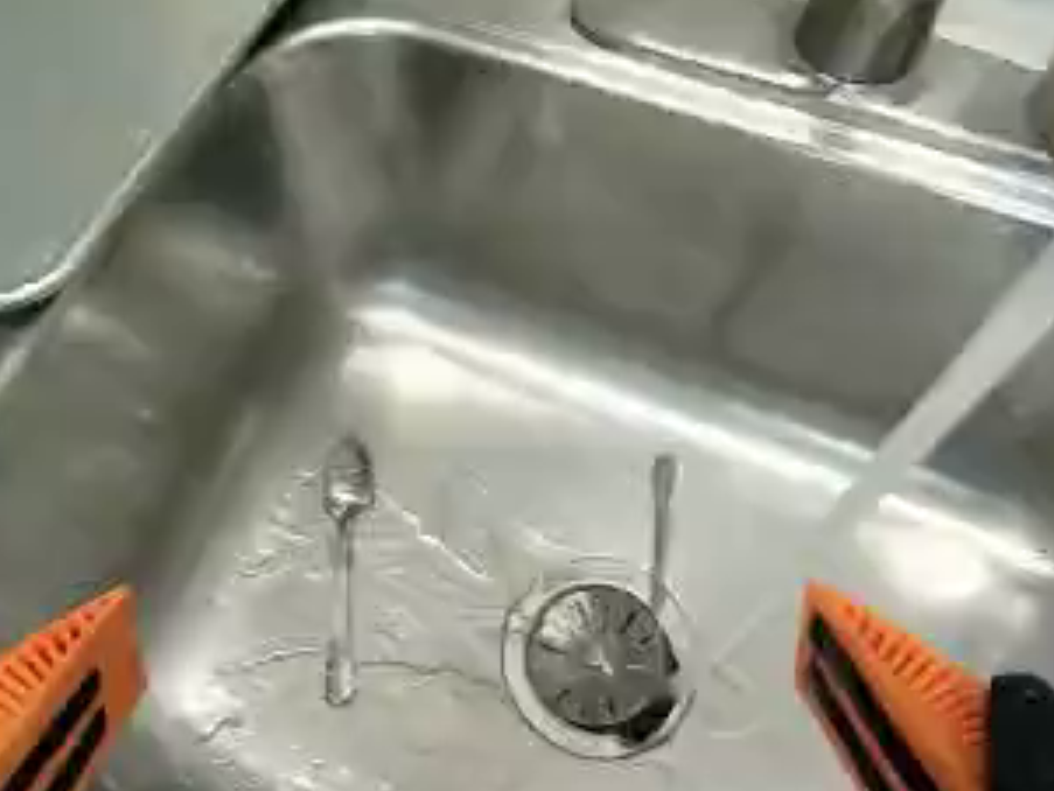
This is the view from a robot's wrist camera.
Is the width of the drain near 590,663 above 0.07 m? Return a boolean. True
